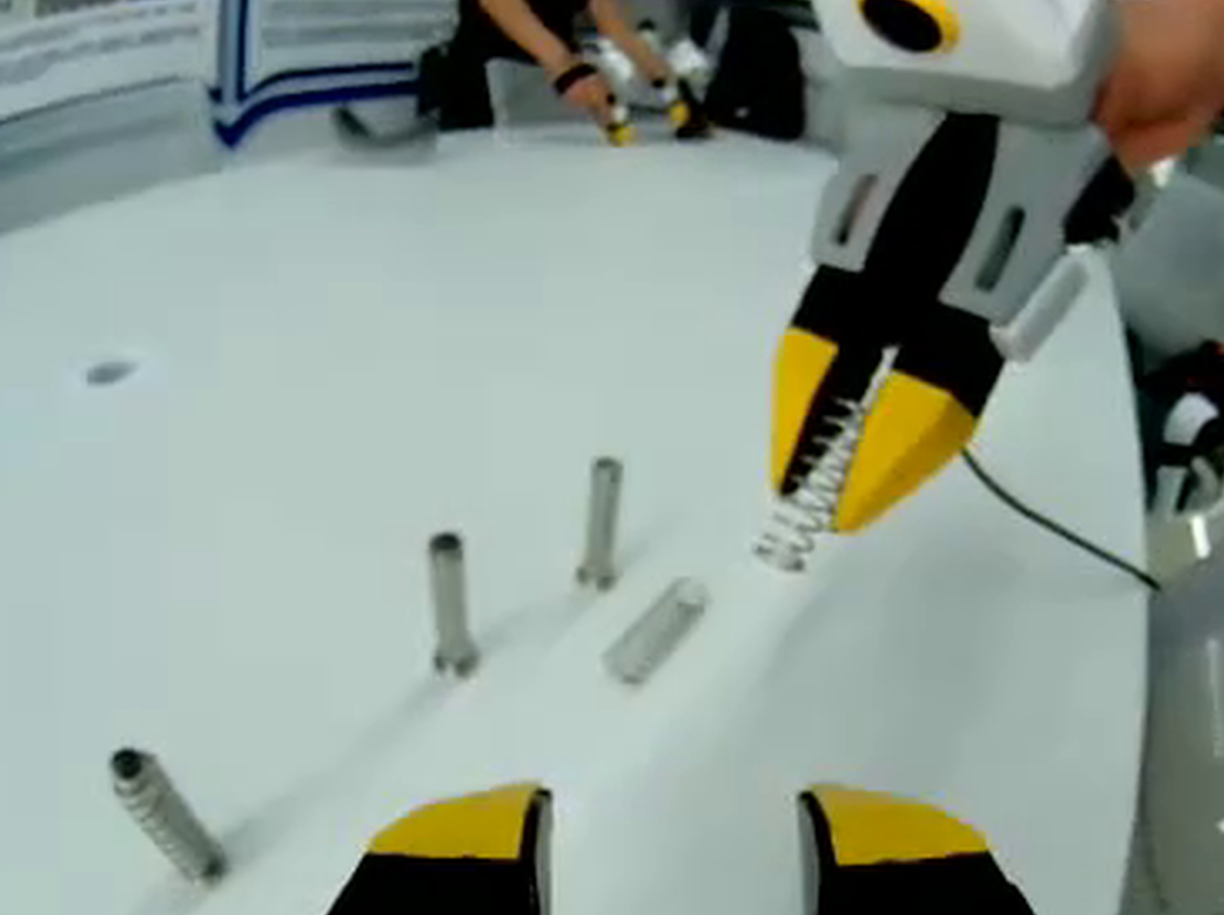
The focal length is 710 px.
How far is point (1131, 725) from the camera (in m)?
0.247
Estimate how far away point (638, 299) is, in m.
0.563
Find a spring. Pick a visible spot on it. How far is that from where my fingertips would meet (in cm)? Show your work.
Where the fingertips would meet: pixel (682, 792), depth ≈ 11.6 cm
Spring: pixel (819, 494), depth ≈ 19.6 cm
Ahead = object depth - fingertip depth = 19.6 - 11.6 = 8.0 cm
Right of the fingertips ≈ 4.0 cm
Down from the fingertips ≈ -4.9 cm
Distance = √(ahead² + right² + down²) = √(8.0² + 4.0² + (-4.9)²) = 10.2 cm
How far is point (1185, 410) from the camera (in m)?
0.800
